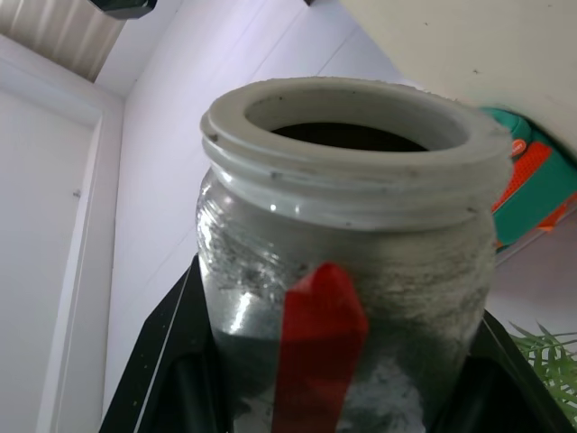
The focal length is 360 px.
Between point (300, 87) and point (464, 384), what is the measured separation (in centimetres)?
6.1

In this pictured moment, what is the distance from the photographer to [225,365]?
0.204 ft

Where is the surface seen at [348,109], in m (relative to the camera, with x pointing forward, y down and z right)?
(0.067, -0.020, 0.011)

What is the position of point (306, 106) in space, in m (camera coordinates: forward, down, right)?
(0.066, -0.021, 0.003)

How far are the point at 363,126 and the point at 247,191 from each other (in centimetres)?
2.7

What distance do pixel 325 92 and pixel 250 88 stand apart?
0.046 ft

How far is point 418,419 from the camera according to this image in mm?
63

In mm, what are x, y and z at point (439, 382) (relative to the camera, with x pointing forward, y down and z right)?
(61, 29, 26)

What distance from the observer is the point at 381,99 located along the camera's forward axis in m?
0.065

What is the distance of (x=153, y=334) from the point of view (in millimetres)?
63

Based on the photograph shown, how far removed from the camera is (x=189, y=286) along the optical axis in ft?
0.234

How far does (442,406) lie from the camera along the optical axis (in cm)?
6.4

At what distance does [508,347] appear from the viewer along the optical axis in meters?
0.064

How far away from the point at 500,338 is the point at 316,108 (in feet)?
0.181

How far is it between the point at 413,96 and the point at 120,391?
7.0 cm

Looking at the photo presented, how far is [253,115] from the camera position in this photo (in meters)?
0.061

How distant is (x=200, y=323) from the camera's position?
63mm
